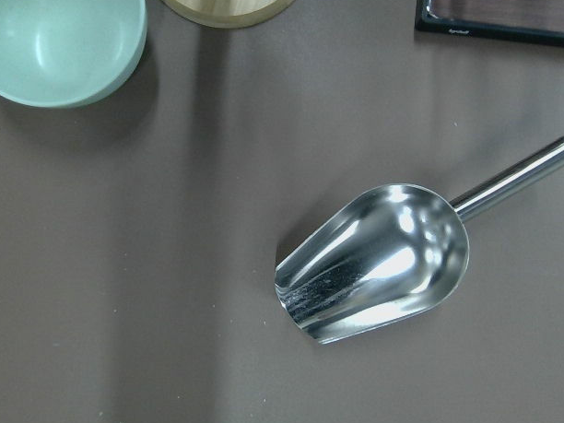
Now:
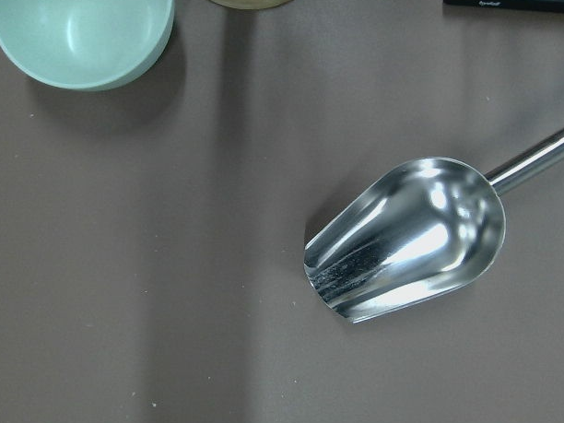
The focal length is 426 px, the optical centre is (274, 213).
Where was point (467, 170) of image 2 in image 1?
[433, 197]
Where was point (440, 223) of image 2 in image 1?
[407, 246]
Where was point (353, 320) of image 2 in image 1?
[322, 341]
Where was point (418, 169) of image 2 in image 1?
[388, 193]
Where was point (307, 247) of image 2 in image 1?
[278, 268]
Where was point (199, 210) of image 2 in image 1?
[170, 229]
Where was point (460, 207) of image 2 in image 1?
[427, 231]
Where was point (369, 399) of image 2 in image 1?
[337, 417]
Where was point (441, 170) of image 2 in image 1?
[409, 196]
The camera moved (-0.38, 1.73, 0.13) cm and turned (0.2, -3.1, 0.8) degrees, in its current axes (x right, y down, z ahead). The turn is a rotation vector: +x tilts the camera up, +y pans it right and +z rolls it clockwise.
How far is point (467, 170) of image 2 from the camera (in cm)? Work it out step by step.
Same point in image 1: (433, 197)
Lens distortion: small
Without the rotation = (433, 197) rotated by (-0.2, 3.1, -0.8) degrees = (460, 196)
Parallax in y = 196 - 170 = 26 px
Pixels from centre = 196 - 213 = -17 px
Depth = (focal length * move down - pixels from centre * move ahead) / parallax = (426 * 1.73 - (-17) * 0.13) / 26 = (736.98 - (-2.21)) / 26 = 739.19 / 26 = 28.4 cm
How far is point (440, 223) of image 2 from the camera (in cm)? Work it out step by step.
Same point in image 1: (407, 246)
Lens distortion: small
Without the rotation = (407, 246) rotated by (-0.2, 3.1, -0.8) degrees = (433, 246)
Parallax in y = 246 - 223 = 23 px
Pixels from centre = 246 - 213 = 33 px
Depth = (focal length * move down - pixels from centre * move ahead) / parallax = (426 * 1.73 - 33 * 0.13) / 23 = (736.98 - 4.29) / 23 = 732.69 / 23 = 31.9 cm
